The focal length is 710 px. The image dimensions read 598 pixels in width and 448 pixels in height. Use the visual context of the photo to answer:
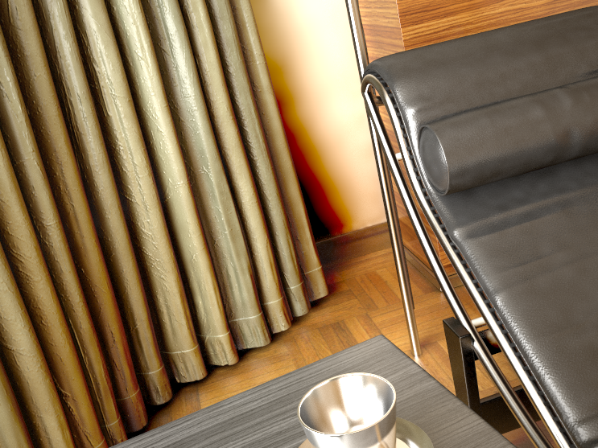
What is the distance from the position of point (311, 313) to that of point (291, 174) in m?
0.43

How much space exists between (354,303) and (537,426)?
1.10m

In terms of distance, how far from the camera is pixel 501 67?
1339 millimetres

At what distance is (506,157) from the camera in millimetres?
1193

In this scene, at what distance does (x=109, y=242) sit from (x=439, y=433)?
115cm

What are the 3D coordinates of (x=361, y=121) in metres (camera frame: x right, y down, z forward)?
(0.21, -0.35, 2.38)

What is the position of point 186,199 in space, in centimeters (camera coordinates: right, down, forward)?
(-29, -6, 182)

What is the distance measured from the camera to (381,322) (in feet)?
6.76

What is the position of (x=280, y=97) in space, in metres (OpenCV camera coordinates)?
(-0.06, -0.41, 2.30)

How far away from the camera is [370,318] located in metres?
2.09

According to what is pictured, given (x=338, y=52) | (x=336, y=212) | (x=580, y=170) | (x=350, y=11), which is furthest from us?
(x=336, y=212)

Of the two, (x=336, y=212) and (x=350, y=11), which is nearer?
(x=350, y=11)

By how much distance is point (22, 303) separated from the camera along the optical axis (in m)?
1.41

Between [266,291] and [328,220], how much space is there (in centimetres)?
50

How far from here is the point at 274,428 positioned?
32.5 inches

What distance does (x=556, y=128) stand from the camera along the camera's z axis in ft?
3.93

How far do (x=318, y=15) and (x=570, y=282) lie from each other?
139 cm

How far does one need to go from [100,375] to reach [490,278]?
0.92 metres

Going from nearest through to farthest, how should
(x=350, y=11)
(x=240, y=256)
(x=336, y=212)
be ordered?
(x=350, y=11)
(x=240, y=256)
(x=336, y=212)

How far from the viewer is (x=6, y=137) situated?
144 cm

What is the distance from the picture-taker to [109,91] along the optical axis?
1669mm

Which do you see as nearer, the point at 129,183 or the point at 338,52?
the point at 129,183

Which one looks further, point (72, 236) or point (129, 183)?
point (129, 183)
